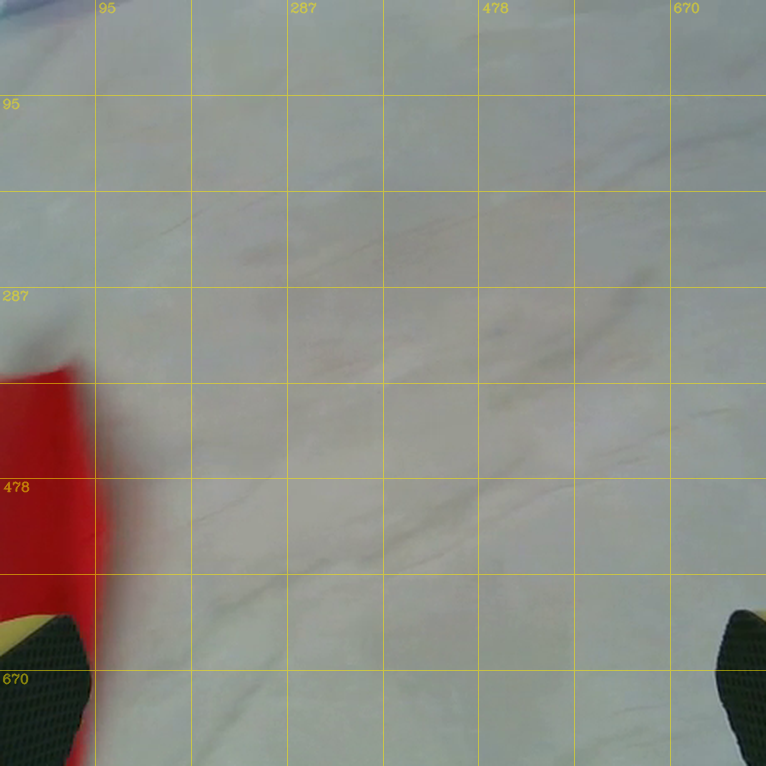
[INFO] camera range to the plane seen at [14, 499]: 27.7 cm
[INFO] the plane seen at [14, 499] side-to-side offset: 16.3 cm left
